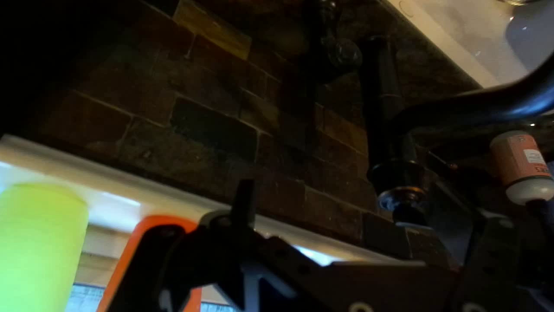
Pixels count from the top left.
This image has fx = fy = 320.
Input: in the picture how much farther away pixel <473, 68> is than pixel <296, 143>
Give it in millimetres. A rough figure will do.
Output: 83
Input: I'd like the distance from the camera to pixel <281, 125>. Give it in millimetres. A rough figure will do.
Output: 391
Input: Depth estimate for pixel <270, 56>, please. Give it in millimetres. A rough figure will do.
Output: 436
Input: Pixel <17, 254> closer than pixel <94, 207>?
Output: yes
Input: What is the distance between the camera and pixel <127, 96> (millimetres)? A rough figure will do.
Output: 280
